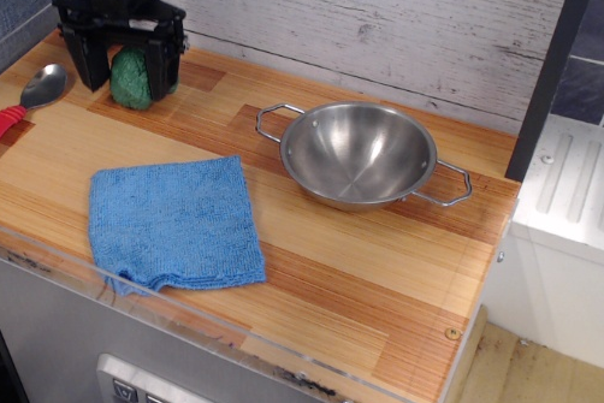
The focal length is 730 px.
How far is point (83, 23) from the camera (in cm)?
52.2
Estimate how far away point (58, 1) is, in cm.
51.4
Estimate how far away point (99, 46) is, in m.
0.540
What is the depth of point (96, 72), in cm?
54.5
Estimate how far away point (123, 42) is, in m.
0.513
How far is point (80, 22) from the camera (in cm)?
51.8
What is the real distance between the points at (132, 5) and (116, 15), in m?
0.013
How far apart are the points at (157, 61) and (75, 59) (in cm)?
7.0
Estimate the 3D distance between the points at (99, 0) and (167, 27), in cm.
4.9
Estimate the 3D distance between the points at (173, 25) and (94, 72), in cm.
8.5
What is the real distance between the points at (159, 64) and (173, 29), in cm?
2.6
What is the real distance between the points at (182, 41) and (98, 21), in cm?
7.7
